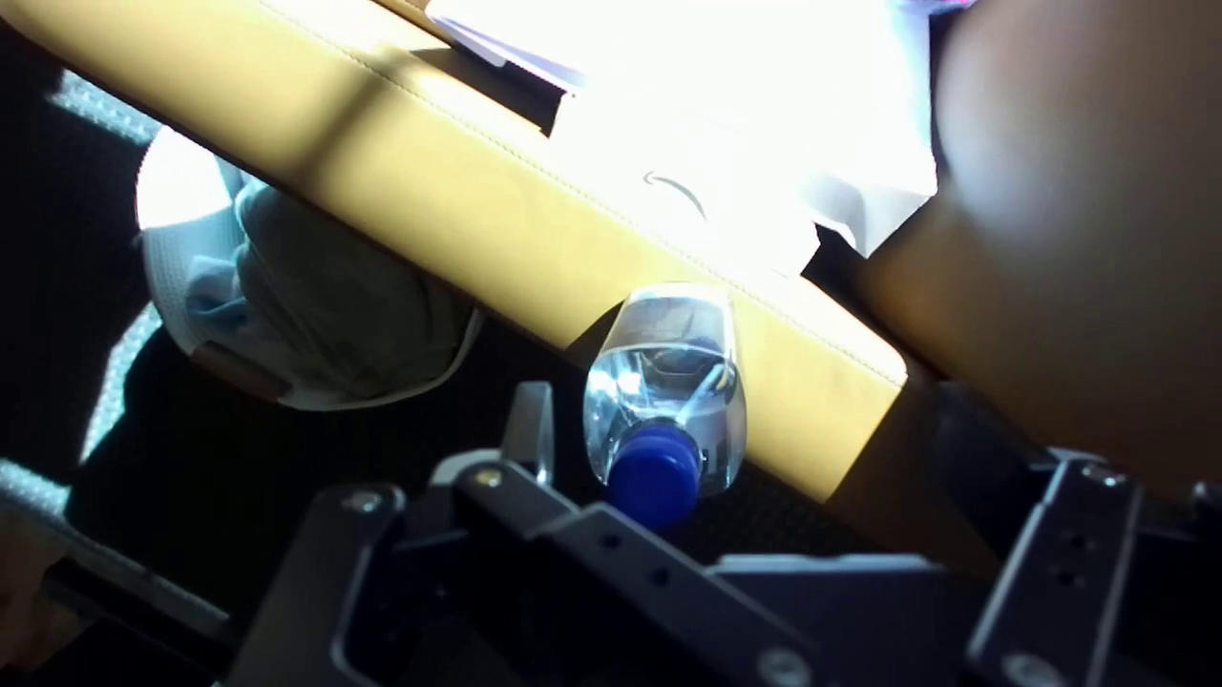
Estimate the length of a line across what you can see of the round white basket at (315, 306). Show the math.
Real size ≈ 39.2 cm
Edge pixels: (137, 220), (434, 387)
Size in the image = √((434 − 137)² + (387 − 220)²) = 341 px
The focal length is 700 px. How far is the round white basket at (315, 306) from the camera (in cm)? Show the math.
Distance = focal length × real size / size in the image = 700 × 39.2 / 341 = 80.5 cm
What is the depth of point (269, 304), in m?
0.811
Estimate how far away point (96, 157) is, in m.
1.122
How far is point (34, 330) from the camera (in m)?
1.225
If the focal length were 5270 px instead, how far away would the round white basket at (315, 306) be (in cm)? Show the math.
Distance = focal length × real size / size in the image = 5270 × 39.2 / 341 = 605.8 cm
